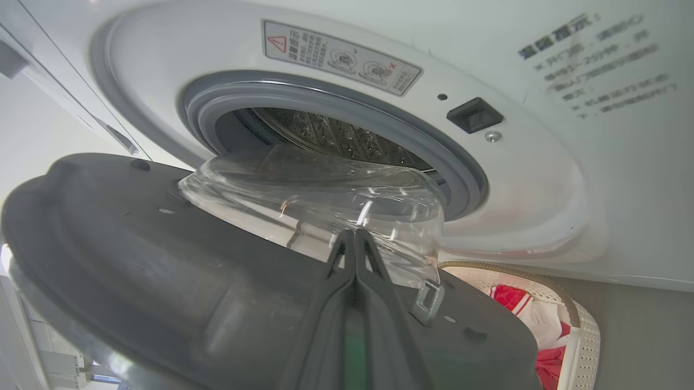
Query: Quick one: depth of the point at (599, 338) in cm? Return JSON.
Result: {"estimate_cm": 35}
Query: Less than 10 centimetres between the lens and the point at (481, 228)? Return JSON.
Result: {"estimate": false}
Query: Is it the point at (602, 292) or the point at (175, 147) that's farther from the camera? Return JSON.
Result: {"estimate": "point at (602, 292)"}
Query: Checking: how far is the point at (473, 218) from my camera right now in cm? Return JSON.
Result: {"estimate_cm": 29}
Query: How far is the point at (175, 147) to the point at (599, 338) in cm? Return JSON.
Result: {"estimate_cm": 63}
